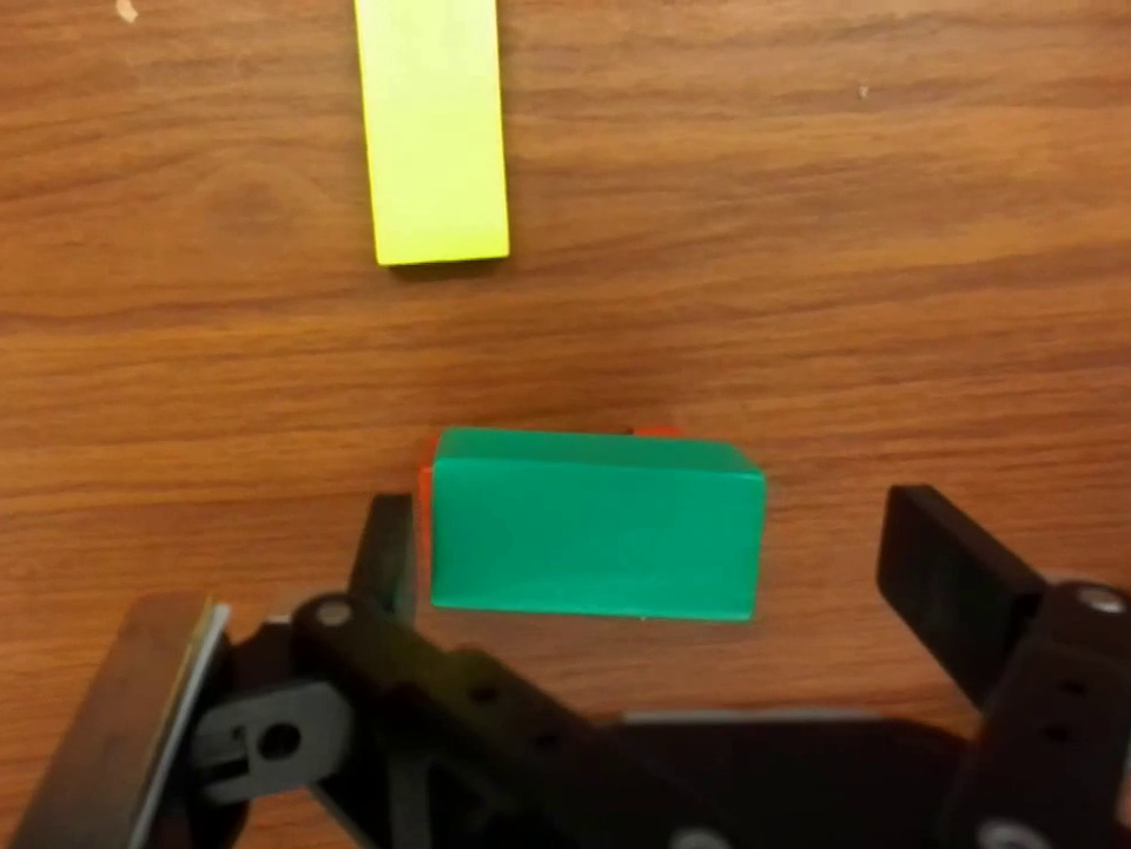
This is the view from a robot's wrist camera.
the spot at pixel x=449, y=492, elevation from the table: 60 millimeters
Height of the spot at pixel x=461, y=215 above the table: 19 millimeters
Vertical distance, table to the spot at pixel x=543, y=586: 59 millimeters
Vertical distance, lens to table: 211 millimeters
